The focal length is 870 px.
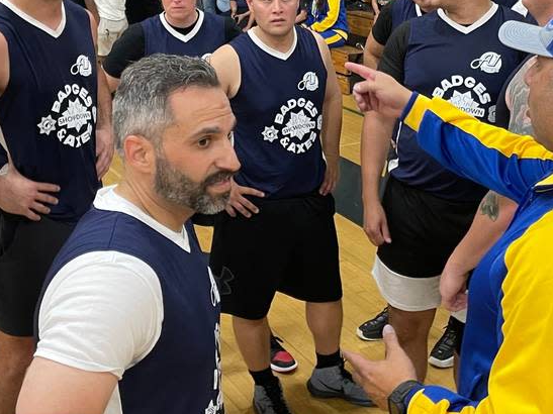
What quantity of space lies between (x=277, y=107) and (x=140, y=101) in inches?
67.9

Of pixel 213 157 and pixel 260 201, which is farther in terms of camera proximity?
pixel 260 201

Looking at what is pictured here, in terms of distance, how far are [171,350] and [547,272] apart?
0.73m

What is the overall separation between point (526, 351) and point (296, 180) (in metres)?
2.23

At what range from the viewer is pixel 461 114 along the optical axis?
2.35 metres

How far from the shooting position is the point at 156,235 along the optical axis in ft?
5.87

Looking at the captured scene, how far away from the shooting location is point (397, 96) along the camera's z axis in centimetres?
241

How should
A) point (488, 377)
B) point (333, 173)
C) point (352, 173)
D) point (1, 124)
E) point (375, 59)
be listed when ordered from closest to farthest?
point (488, 377) → point (1, 124) → point (333, 173) → point (375, 59) → point (352, 173)

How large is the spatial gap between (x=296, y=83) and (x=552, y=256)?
2.23 metres

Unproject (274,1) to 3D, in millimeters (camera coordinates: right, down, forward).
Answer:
(-7, -825, 3485)

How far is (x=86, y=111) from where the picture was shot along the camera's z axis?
129 inches

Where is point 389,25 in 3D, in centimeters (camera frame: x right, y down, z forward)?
(66, -105, 502)

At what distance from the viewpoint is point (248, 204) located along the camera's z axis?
11.7 ft

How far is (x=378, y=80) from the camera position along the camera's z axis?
95.6 inches

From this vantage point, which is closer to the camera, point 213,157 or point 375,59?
point 213,157

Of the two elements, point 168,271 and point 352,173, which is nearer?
point 168,271

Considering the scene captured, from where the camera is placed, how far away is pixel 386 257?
3544mm

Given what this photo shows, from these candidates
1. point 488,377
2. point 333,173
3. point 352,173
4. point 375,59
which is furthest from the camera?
point 352,173

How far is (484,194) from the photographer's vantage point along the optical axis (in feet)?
11.1

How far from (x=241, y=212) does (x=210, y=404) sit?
1739mm

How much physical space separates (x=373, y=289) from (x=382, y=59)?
1.88 m

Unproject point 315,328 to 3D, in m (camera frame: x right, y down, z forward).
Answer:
(0.18, 0.54, 3.88)

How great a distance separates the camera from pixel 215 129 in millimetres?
1883
